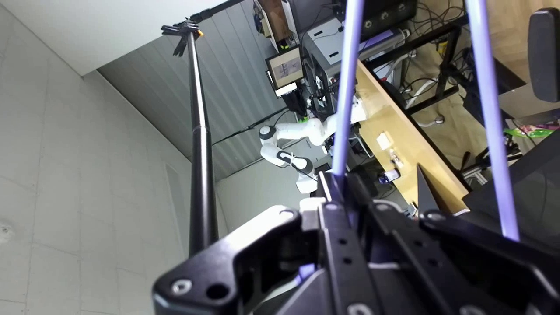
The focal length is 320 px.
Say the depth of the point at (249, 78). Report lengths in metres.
around 3.987 metres
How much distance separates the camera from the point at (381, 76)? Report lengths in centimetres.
around 281.4 centimetres
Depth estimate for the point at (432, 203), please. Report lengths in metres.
around 1.553 metres
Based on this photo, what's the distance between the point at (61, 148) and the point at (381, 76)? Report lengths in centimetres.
around 251.0 centimetres
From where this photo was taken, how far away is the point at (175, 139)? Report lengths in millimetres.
around 4272 millimetres
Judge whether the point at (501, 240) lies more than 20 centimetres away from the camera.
no
